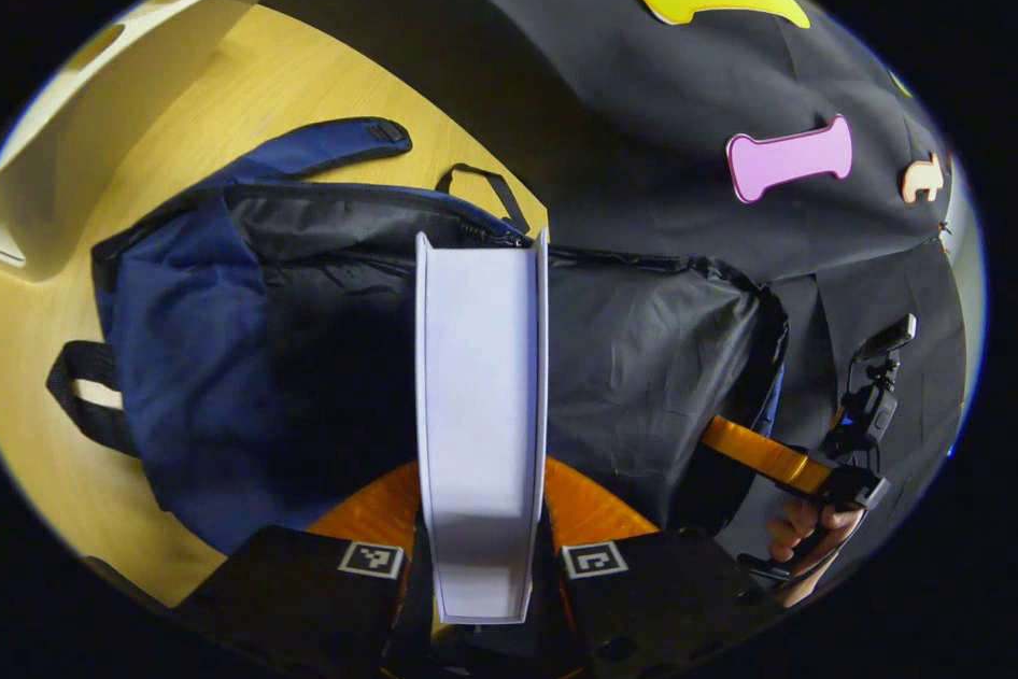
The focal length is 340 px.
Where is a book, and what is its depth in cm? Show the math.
Position in the image: (480, 422)
Endpoints: (416, 428), (547, 428)
Apparent size = 547 - 416 = 131 px
True size ≈ 4.1 cm
Depth = focal length · true size / apparent size = 340 · 4.1 / 131 = 10.6 cm
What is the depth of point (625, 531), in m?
0.078
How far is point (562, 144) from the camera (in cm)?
44.8
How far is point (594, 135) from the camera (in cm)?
41.6
